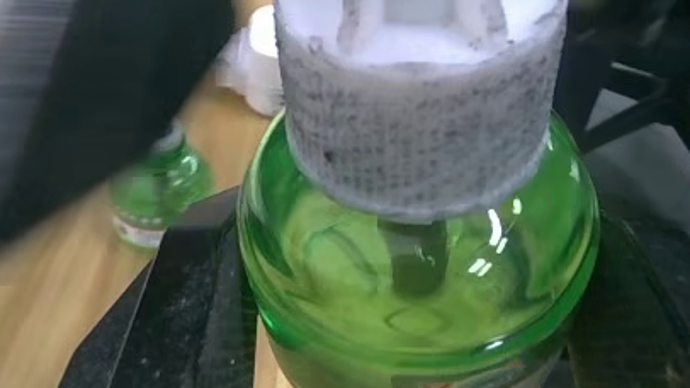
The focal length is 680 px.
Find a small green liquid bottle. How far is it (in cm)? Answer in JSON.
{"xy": [415, 332], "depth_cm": 6.8}
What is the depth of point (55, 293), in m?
0.30
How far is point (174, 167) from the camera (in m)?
0.29
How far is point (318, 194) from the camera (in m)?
0.07
